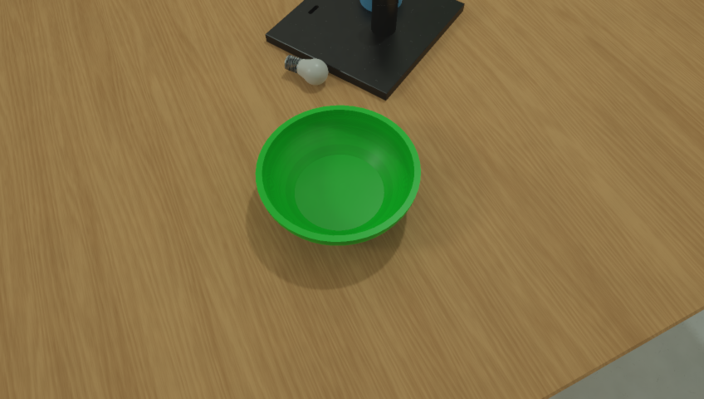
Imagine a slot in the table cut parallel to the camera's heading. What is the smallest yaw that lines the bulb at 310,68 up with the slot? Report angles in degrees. about 63°
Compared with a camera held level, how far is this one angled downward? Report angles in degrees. about 59°
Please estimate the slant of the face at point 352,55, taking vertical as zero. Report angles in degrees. about 90°
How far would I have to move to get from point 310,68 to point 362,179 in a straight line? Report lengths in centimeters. about 11.8 cm
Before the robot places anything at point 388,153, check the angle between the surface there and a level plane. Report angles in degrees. about 52°
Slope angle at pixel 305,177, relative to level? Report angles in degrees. about 0°
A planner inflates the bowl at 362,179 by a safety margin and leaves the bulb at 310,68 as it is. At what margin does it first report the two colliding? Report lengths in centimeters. about 6.0 cm
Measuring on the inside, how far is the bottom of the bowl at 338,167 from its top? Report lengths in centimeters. about 3.1 cm
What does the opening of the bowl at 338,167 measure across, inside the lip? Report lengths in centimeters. about 10.9 cm
